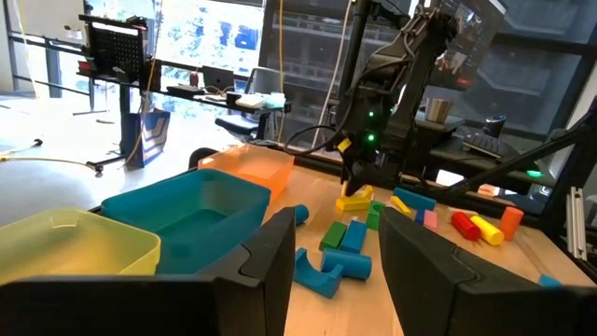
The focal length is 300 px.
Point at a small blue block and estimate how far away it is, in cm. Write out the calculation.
Pixel: (415, 201)
Opposite edges: (394, 193), (434, 208)
Size in pixels = √((434 − 394)² + (208 − 193)²) = 43 px
True size ≈ 8.7 cm
Depth = focal length × true size ÷ size in pixels = 300 × 8.7 ÷ 43 = 60.7 cm
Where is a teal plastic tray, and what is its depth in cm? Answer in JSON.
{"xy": [201, 208], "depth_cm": 48.1}
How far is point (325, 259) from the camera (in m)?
0.39
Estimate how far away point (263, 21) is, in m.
3.26
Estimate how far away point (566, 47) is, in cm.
324.6
